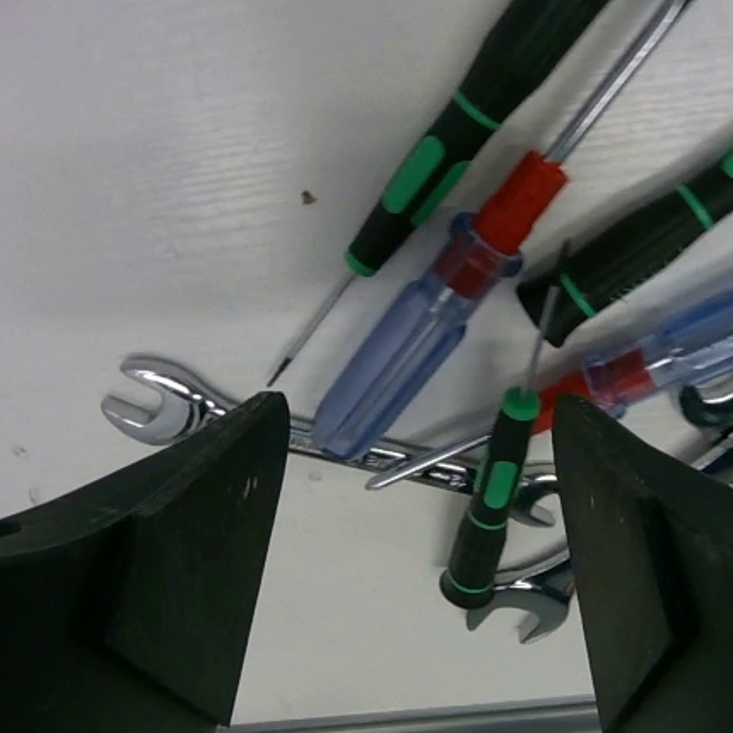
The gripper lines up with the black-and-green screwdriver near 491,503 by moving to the right.
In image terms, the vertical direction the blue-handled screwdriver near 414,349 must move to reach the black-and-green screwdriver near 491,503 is down.
